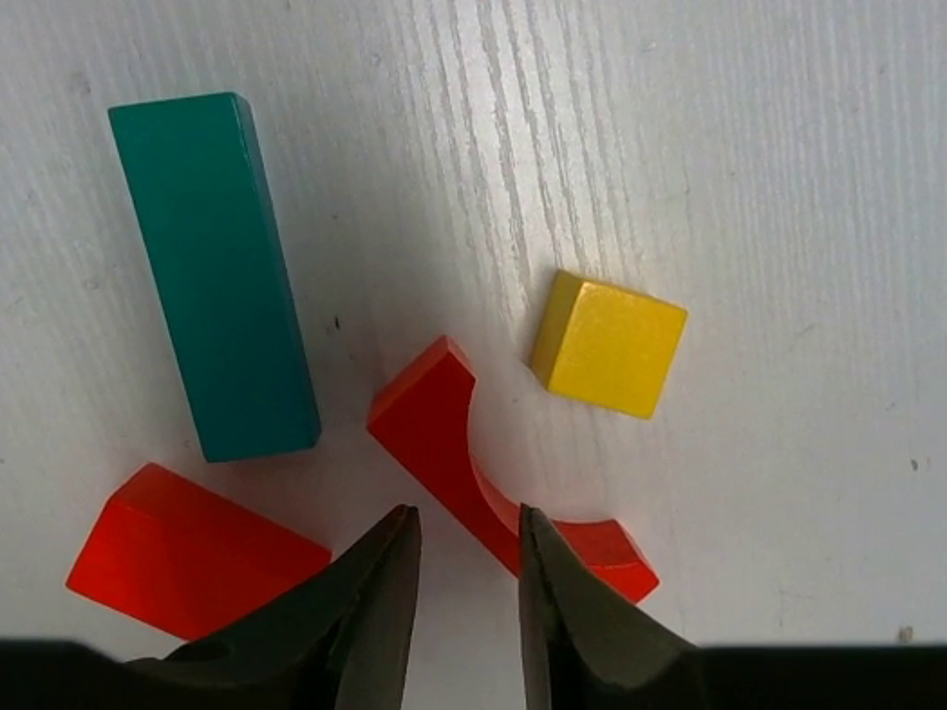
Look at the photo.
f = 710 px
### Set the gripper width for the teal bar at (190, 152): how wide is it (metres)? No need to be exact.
0.03 m

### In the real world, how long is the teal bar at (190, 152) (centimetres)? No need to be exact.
7 cm

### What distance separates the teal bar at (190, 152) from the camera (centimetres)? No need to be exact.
14 cm

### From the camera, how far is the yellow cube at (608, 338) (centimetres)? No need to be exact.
15 cm

